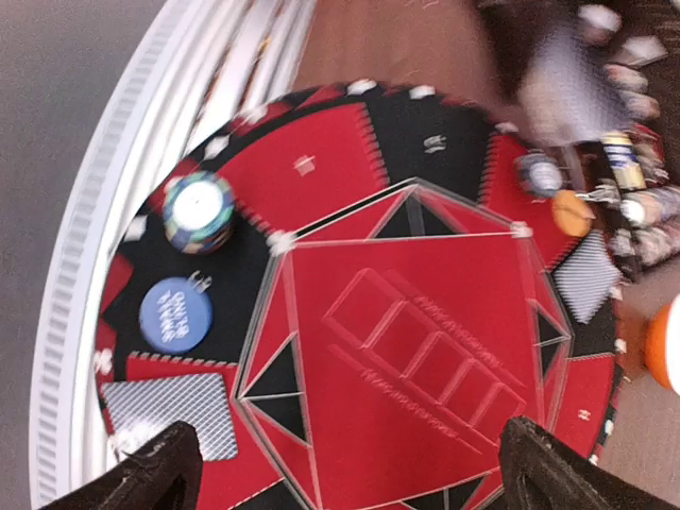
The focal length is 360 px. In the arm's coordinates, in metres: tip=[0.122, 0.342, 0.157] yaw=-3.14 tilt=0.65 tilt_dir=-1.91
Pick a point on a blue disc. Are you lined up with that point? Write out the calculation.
Blue disc: at (175, 313)
Going straight down, the gripper lands at: (298, 376)
Offset right in the picture ≈ -0.081 m
Offset up in the picture ≈ 0.040 m
Picture right, in the arm's axes = (cos(yaw), sin(yaw)) = (cos(-3.14), sin(-3.14)) = (-1.000, -0.002)
Picture up, in the arm's axes = (-sin(yaw), cos(yaw)) = (0.002, -1.000)
Move = offset right × picture right + offset up × picture up = -0.081 × (-1.000, -0.002) + 0.040 × (0.002, -1.000) = (0.081, -0.040) m
Goal = tip + move = (0.122, 0.342) + (0.081, -0.040) = (0.203, 0.302) m
Length of the move = √(0.081² + (-0.040)²) = 0.090 m
Lined up (within 0.02 m)? 0.090 ≥ 0.02, so no
